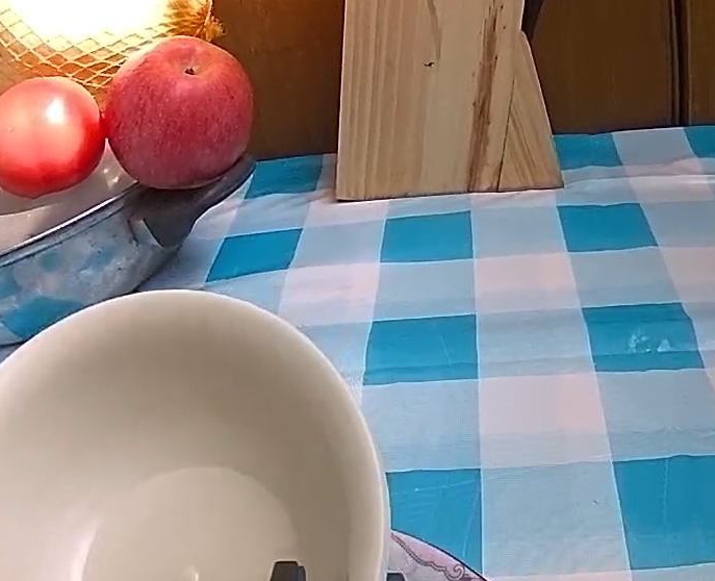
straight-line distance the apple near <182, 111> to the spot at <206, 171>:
0.04 m
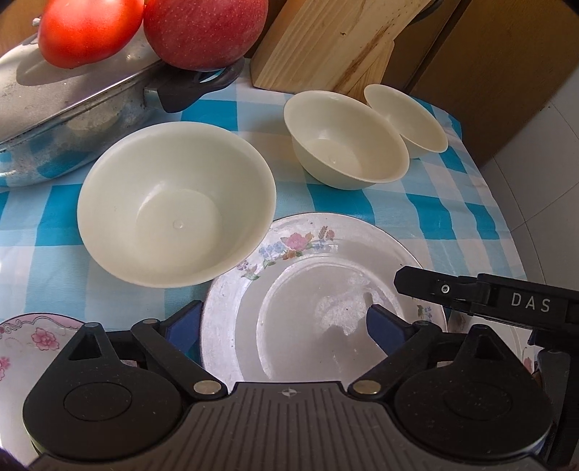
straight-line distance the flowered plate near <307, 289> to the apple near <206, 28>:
0.17 m
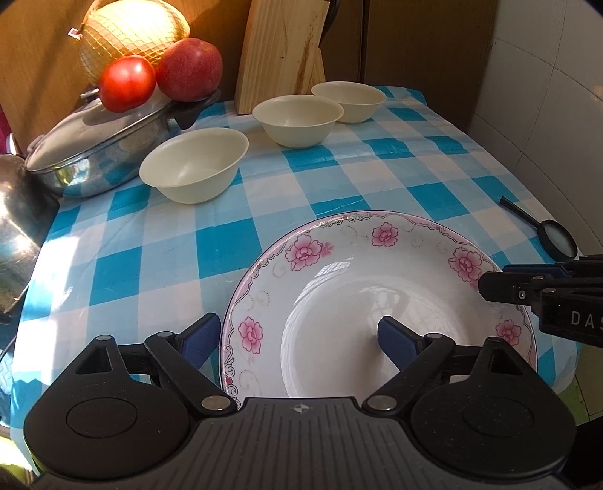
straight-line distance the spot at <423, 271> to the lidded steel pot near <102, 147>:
0.33 m
